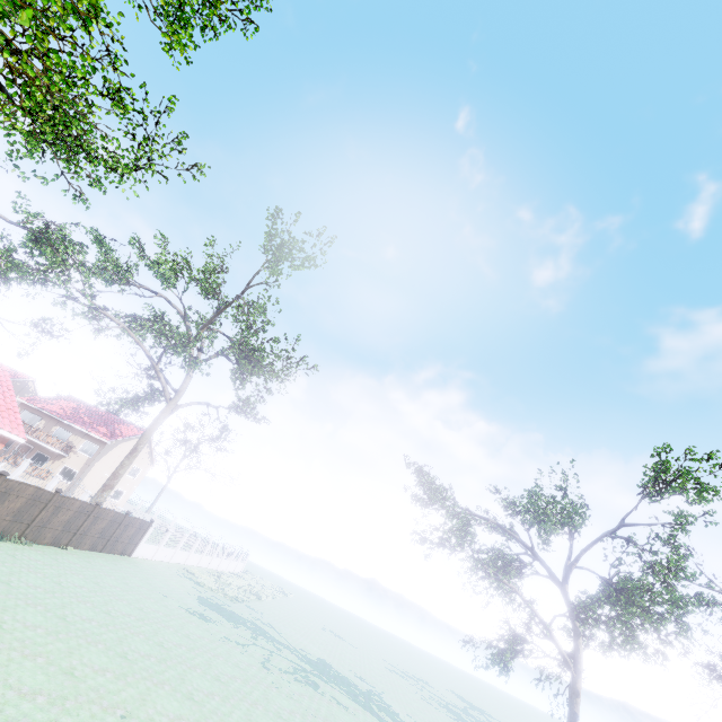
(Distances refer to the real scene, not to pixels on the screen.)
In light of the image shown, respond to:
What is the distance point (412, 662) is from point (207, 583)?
31.4 meters

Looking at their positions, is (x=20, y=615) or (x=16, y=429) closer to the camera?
(x=20, y=615)

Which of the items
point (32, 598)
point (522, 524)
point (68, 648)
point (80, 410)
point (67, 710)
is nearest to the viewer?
point (67, 710)

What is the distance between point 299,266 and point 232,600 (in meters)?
30.1

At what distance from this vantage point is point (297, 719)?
13023mm

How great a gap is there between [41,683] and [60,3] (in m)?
17.7

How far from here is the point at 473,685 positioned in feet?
178

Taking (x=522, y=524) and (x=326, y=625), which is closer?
(x=522, y=524)

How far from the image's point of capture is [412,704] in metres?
24.7

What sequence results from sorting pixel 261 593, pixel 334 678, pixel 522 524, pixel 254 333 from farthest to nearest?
pixel 261 593
pixel 254 333
pixel 334 678
pixel 522 524

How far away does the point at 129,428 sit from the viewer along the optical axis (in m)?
44.8

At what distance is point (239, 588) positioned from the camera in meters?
36.4

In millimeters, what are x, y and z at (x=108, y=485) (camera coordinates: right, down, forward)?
(-23201, 11471, 33219)

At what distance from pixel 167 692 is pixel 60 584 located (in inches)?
297

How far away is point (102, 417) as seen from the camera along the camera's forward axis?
44.9 meters

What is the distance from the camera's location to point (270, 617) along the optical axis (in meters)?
29.7

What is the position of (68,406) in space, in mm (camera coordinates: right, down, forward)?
(-36239, 5656, 44688)

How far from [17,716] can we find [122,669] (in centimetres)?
411

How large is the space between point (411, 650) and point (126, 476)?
52.9m

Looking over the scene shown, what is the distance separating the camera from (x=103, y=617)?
1347cm

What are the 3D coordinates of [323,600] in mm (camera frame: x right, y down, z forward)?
(-7531, 47771, 71938)

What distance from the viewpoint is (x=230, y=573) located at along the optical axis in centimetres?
4475

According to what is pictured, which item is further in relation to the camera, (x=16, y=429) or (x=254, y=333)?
(x=254, y=333)
